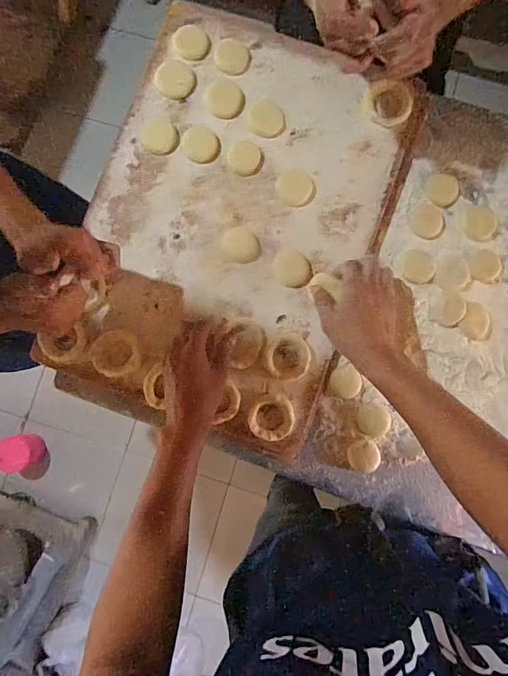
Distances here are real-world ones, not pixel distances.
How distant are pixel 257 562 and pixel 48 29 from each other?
1.908m

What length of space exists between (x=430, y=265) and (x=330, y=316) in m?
0.179

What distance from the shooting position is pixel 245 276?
0.594m

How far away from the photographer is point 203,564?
54.08 inches

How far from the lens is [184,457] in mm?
484

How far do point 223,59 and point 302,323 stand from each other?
1.385 feet

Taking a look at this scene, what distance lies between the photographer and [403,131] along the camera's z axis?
593 millimetres

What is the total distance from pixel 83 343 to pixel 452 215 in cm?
57.8

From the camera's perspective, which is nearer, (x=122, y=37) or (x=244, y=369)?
(x=244, y=369)

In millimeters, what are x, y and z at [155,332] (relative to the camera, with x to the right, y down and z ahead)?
(-142, -8, 587)

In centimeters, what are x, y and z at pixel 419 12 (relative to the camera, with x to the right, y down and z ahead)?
(17.5, -34.4, 42.5)

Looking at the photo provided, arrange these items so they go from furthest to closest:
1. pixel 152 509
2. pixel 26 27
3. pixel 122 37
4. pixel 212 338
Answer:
pixel 122 37, pixel 26 27, pixel 212 338, pixel 152 509

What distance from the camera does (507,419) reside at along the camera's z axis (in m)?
0.580

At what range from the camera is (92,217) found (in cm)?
60.4

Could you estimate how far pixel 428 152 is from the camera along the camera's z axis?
613 mm

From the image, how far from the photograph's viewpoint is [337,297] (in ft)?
1.785

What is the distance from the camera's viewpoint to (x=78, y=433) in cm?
154.8

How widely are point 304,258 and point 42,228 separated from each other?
345 millimetres

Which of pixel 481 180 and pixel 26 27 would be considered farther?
pixel 26 27

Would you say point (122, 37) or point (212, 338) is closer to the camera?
point (212, 338)

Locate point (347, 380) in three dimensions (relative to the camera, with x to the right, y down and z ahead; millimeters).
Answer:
(137, 63, 596)

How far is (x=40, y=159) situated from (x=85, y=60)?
43.2cm

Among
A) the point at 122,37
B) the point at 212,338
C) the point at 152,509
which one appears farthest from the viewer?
the point at 122,37
